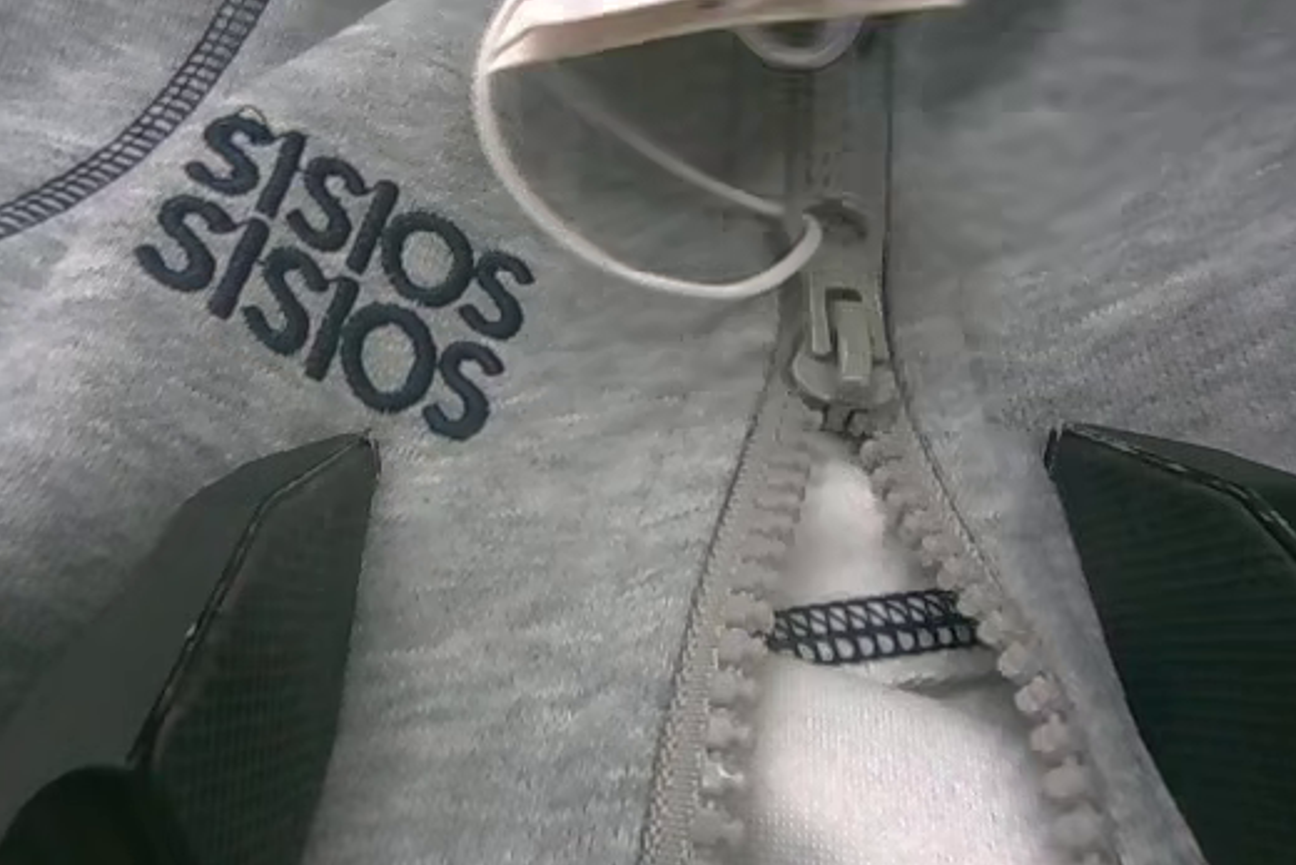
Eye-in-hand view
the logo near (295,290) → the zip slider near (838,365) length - 62 mm.
